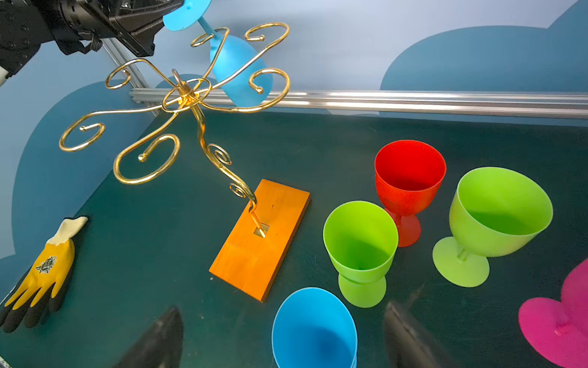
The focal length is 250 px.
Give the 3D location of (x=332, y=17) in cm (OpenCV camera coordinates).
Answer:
(7.6, -31.2, 50.9)

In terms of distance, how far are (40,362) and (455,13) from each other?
0.968 meters

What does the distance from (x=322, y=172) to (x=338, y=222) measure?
250mm

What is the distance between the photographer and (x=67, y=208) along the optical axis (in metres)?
0.723

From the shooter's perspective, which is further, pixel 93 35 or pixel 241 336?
pixel 241 336

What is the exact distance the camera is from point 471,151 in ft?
1.762

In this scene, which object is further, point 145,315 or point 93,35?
point 145,315

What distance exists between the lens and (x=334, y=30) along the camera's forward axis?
0.527m

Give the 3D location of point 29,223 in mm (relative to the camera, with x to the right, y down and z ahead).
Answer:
(-727, 102, 645)

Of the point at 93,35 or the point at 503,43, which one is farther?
the point at 503,43

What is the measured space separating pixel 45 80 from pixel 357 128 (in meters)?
0.841

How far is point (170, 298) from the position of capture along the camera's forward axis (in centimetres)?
48.4

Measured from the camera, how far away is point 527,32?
436 millimetres

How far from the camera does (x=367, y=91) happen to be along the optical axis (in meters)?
0.587

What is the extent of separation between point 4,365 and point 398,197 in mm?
789

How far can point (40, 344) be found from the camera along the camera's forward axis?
19.01 inches

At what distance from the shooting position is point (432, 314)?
0.395 meters

